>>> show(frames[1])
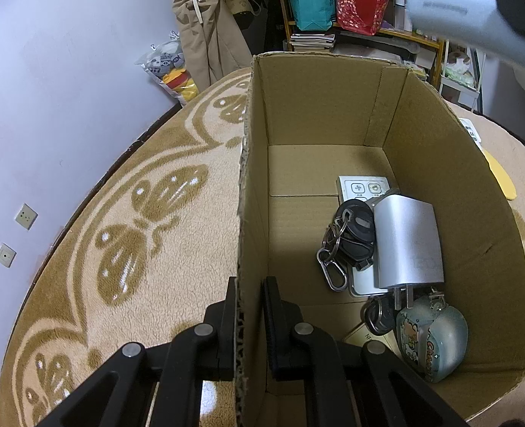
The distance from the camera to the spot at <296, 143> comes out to 24.6 centimeters.
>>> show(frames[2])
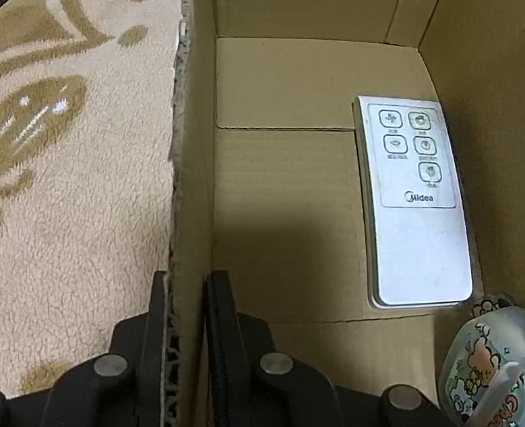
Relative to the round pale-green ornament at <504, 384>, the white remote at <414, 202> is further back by 6.7 centimeters.
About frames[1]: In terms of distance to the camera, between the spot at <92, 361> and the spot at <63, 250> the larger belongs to the spot at <63, 250>.
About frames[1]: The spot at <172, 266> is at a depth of 20.8 centimeters.
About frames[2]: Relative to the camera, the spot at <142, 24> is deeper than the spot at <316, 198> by 7.9 centimeters.
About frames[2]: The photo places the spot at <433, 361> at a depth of 16.6 centimeters.
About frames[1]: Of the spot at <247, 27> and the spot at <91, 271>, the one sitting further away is the spot at <247, 27>.
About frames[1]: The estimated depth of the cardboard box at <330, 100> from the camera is 19.7 centimeters.
